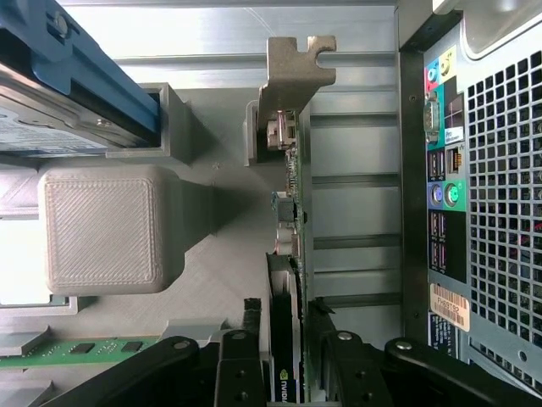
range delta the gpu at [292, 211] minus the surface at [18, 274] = -5.5 cm
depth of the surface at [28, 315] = 19.8 cm
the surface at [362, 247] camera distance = 22.1 cm
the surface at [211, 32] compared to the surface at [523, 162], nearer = The surface at [523, 162]
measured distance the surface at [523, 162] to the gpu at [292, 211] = 9.3 cm
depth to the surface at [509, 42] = 13.6 cm
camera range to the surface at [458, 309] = 17.5 cm
